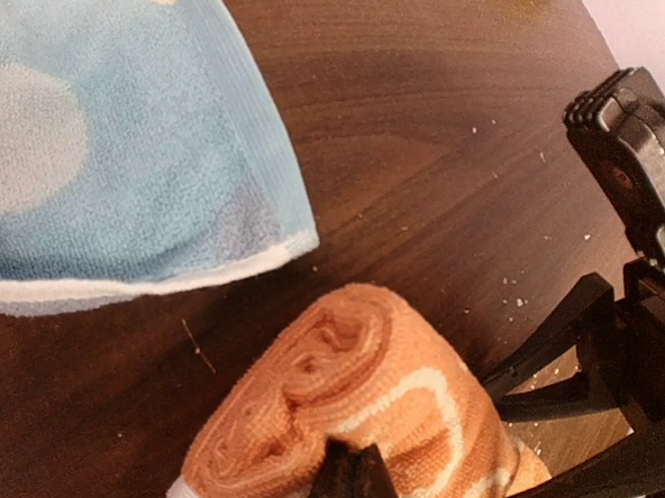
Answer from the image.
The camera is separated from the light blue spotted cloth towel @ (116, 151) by 9.8cm.
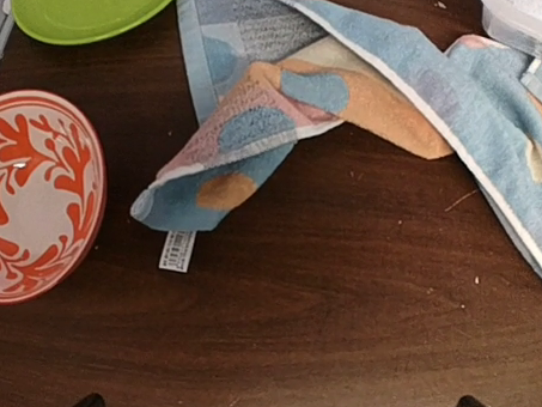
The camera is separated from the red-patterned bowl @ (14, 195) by 22.0cm.
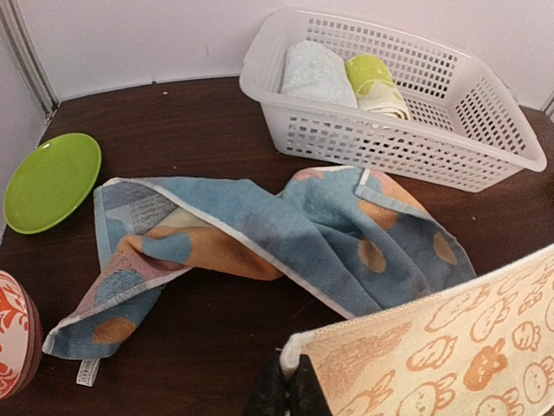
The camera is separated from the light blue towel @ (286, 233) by 24.0cm.
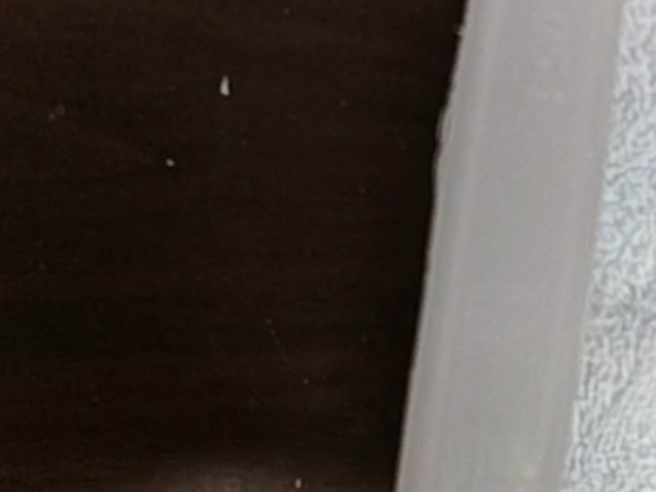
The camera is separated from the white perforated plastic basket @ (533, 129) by 6.1cm.
